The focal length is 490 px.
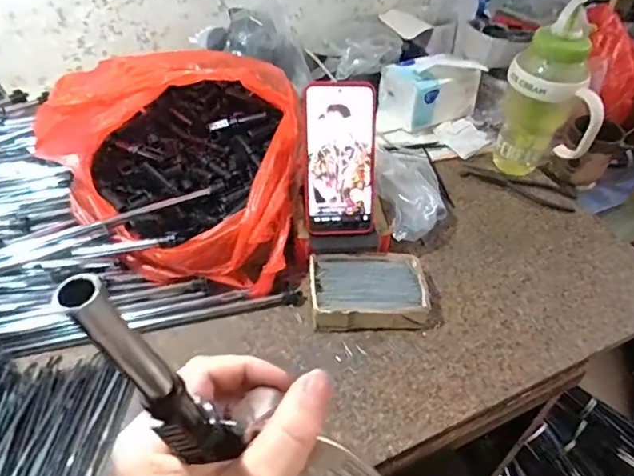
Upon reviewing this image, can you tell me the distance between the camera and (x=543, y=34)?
25.32 inches

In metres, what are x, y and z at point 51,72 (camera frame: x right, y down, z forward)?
(-0.383, -0.239, 0.750)

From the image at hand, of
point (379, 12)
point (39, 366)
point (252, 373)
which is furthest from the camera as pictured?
point (379, 12)

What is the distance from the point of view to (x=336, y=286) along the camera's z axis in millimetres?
564

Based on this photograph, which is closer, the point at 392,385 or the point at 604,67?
the point at 392,385

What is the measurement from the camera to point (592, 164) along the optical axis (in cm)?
81.2

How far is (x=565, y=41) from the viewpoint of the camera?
63.1 centimetres

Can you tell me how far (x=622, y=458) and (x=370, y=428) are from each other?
105.2cm

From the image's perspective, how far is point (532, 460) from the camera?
1.078 meters

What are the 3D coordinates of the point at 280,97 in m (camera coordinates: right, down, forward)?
(-0.041, -0.160, 0.572)

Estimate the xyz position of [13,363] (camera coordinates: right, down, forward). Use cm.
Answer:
(-27.9, 11.7, 47.1)

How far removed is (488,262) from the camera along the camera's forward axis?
0.642 m

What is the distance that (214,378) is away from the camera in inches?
8.16

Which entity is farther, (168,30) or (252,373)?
(168,30)

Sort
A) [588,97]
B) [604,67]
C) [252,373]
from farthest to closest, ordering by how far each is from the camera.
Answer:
1. [604,67]
2. [588,97]
3. [252,373]

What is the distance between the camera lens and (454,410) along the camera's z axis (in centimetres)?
48.2

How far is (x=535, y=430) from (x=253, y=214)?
0.949 meters

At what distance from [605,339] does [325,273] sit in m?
0.336

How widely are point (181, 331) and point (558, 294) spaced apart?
17.96 inches

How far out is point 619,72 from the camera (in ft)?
2.773

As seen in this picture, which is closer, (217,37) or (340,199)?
(340,199)

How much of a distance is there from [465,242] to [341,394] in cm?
28.9

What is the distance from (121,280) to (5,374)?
0.143 metres
